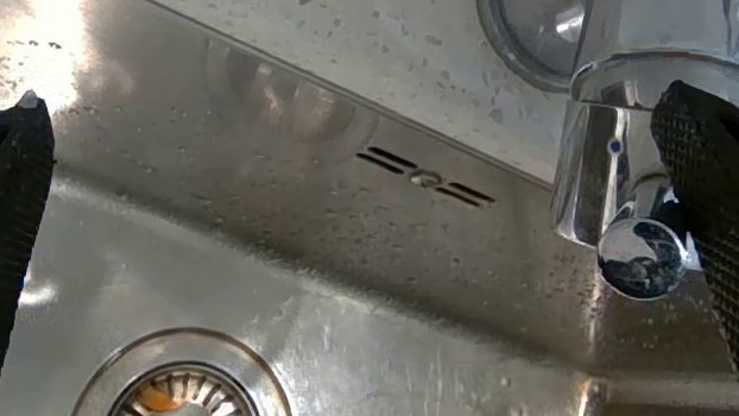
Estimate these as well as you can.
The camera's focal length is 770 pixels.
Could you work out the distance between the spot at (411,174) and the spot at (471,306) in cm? 15.7 cm
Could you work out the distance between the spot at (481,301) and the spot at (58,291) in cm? 19.7 cm
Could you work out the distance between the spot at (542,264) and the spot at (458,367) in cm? 14.2 cm
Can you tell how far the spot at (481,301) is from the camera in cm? 37.0 cm
